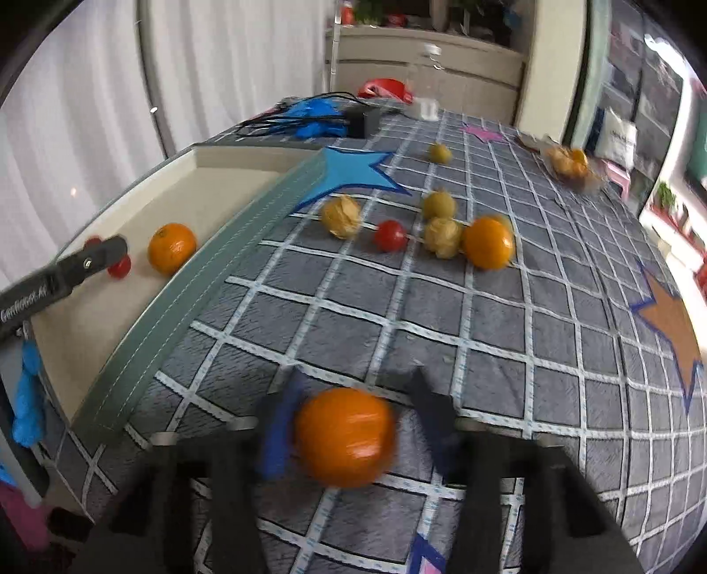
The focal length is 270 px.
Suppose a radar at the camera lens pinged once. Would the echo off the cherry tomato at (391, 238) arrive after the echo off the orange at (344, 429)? yes
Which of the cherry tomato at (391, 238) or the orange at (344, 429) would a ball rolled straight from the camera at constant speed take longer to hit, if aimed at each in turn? the cherry tomato
